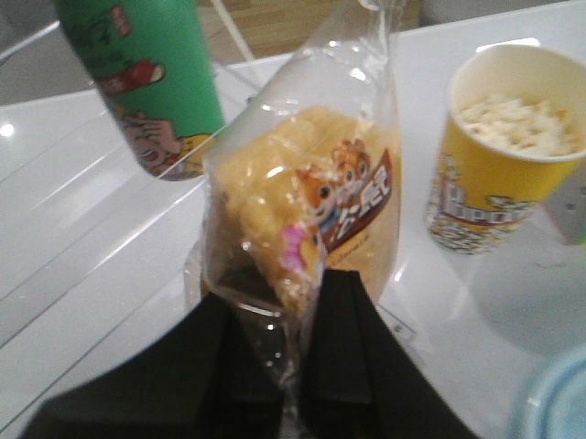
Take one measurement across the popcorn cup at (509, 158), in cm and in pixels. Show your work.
True size: about 18.7 cm
Edge pixels: (494, 247), (530, 46)
Size in pixels = sqrt((530 - 494)^2 + (247 - 46)^2) = 204 px
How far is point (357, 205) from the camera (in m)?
0.13
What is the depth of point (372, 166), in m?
0.13
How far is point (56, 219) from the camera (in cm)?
53.2
